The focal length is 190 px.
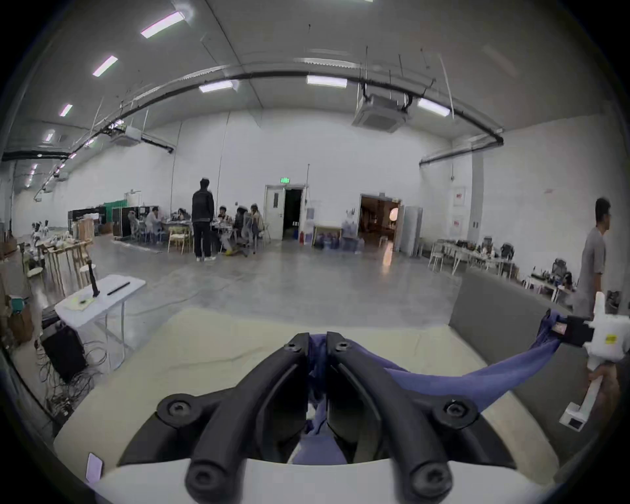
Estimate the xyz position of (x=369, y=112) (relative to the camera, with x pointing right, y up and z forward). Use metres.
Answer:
(1.011, 2.619, 2.746)

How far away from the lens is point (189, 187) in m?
6.099

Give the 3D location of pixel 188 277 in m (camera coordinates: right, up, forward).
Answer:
(-2.196, -0.437, 2.753)

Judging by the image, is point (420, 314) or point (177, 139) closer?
point (420, 314)

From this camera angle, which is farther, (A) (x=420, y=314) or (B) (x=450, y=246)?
(B) (x=450, y=246)

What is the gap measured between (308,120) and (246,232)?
475.0cm

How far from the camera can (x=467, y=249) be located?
400.9 centimetres

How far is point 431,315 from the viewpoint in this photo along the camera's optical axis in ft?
7.557

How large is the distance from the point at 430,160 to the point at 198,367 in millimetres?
7702

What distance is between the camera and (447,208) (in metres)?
6.424

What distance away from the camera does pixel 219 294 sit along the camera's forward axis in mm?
2408

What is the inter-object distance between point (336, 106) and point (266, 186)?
3.860m

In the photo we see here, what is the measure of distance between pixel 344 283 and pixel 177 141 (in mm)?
8616

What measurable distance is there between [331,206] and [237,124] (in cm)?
487.6

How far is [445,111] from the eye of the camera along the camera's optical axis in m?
3.574

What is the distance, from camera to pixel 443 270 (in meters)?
4.660

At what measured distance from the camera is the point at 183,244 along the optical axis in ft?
13.154

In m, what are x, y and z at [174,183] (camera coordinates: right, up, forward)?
(-5.870, 2.866, 6.006)

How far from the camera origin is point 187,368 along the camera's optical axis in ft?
2.007

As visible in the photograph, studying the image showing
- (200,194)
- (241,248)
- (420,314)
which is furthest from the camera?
(241,248)

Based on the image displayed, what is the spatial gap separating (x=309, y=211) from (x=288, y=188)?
1108 mm

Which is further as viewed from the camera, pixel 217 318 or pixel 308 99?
pixel 308 99

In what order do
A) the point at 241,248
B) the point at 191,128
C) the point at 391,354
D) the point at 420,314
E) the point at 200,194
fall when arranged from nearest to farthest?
1. the point at 391,354
2. the point at 420,314
3. the point at 200,194
4. the point at 241,248
5. the point at 191,128
